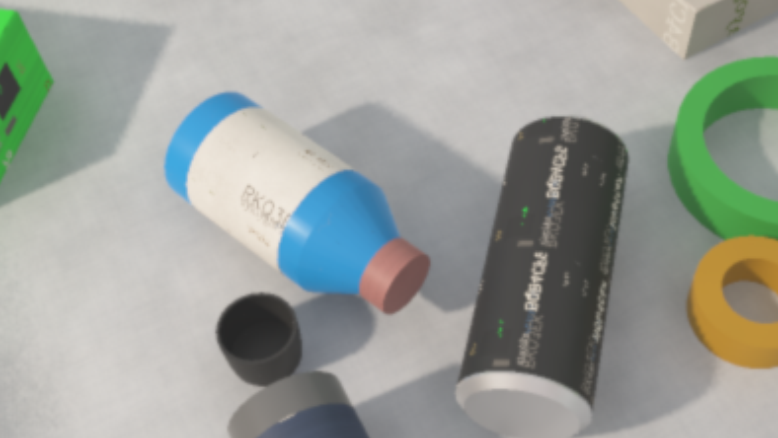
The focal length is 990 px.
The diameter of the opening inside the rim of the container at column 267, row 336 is 0.030 metres.
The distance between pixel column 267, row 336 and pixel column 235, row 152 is 0.080 metres.
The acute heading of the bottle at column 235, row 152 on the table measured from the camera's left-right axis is 42 degrees.
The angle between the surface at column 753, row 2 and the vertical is 0 degrees.
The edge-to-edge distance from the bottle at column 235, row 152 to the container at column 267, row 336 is 0.009 metres.
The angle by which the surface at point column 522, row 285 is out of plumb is 73 degrees.
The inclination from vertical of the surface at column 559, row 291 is 75 degrees.
